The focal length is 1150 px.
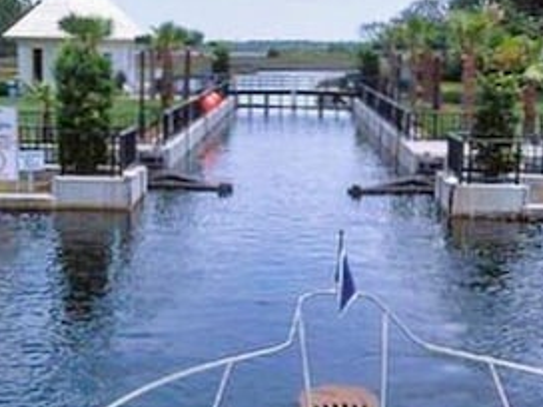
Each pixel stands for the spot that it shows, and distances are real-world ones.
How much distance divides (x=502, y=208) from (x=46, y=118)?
11.8 meters

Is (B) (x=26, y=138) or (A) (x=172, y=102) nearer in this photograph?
(B) (x=26, y=138)

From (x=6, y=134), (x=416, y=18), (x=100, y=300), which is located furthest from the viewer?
(x=416, y=18)

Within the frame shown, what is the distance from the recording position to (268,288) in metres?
16.8

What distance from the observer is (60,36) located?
2105 inches

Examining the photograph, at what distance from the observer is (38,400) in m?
11.6

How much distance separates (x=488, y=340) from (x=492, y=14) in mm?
26469

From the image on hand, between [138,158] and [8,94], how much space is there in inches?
997

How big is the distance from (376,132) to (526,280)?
27.7 meters

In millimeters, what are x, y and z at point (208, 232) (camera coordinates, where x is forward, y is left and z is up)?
(21540, 1176, -542)

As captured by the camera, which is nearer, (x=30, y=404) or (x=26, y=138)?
(x=30, y=404)

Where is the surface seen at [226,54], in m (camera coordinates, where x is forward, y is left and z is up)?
(75.91, 2.96, 9.78)

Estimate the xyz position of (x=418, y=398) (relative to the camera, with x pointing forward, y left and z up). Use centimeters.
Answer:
(1190, -152, -201)

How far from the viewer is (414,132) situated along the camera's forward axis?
1428 inches

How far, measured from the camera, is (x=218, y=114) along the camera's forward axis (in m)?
51.2

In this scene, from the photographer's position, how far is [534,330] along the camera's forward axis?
1472 centimetres

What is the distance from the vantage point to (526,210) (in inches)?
926

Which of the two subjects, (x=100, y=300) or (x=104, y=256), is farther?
(x=104, y=256)

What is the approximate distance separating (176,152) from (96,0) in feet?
94.8

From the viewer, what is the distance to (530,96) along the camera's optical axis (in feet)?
112

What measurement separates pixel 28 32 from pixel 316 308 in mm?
41873

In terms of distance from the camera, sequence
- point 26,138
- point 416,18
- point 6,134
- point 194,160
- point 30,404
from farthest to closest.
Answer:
1. point 416,18
2. point 194,160
3. point 26,138
4. point 6,134
5. point 30,404

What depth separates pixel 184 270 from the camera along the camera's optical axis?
59.2 ft
